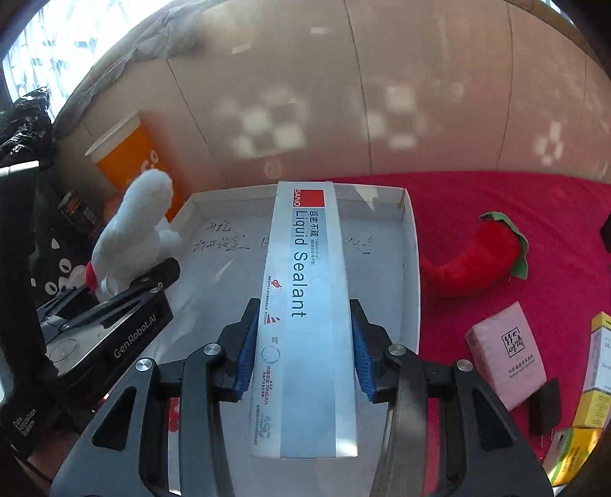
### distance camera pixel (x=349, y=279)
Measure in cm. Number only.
19.7

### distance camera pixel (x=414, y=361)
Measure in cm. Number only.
6.9

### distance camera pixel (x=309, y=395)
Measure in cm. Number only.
7.4

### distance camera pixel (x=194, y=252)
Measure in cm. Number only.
26.0

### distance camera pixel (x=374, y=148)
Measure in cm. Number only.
25.2

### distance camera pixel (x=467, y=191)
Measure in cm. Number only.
22.7

